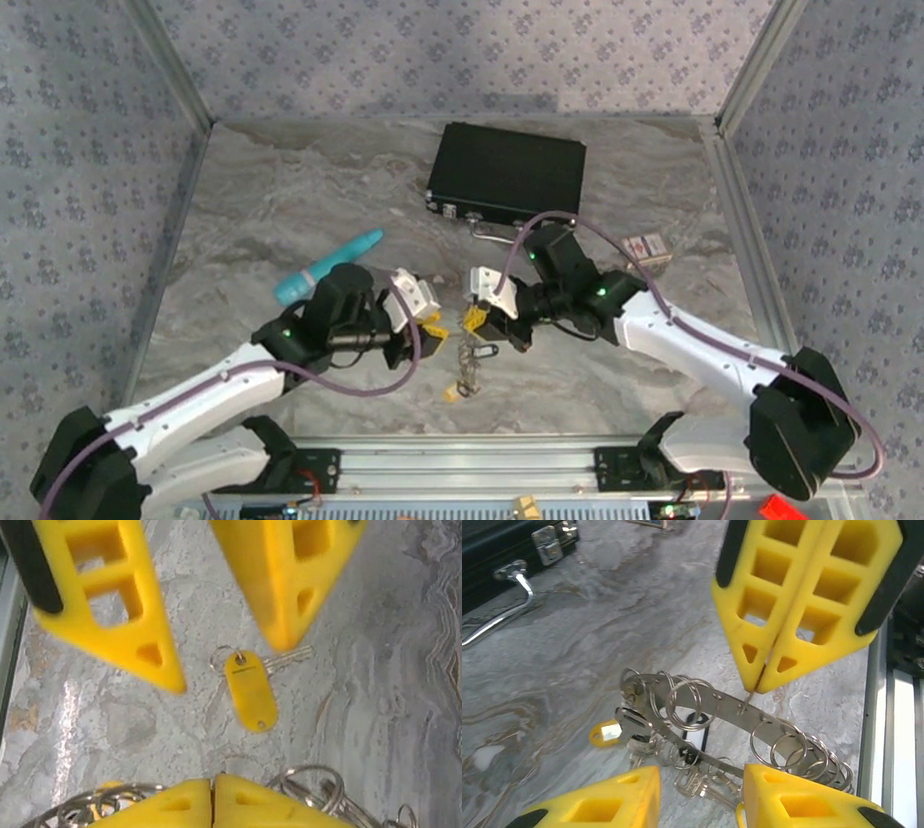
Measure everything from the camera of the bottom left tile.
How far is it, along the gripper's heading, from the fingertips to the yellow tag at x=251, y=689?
0.156 metres
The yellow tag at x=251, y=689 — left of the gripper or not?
no
